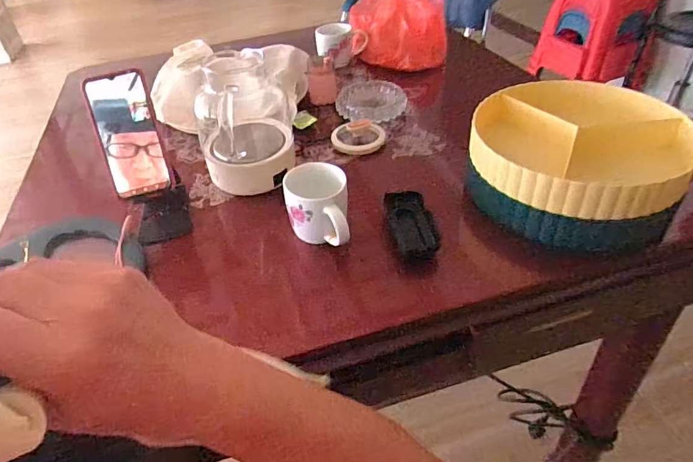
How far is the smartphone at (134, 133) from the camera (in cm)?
59.3
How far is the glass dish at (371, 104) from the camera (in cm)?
87.3
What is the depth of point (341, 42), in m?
1.005
